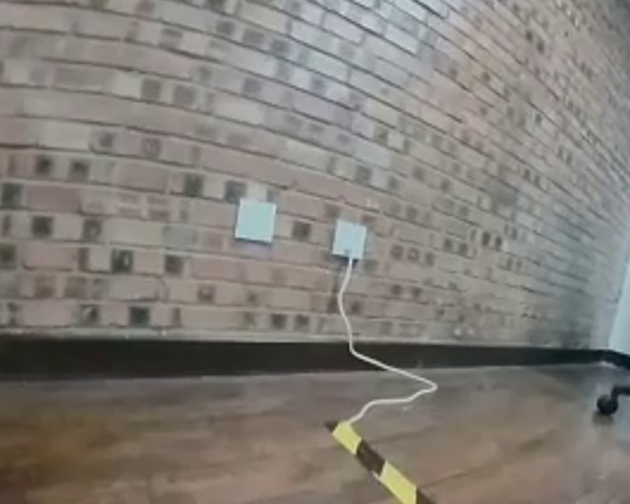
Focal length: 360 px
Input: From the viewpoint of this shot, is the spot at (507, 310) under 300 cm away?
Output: Yep
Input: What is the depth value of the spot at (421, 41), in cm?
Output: 105.4 cm
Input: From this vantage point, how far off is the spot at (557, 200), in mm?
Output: 1365 mm
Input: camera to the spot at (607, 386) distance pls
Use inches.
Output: 44.3 in
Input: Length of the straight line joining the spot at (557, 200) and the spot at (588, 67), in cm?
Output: 72.4 cm
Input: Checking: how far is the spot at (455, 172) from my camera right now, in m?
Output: 1.135 m
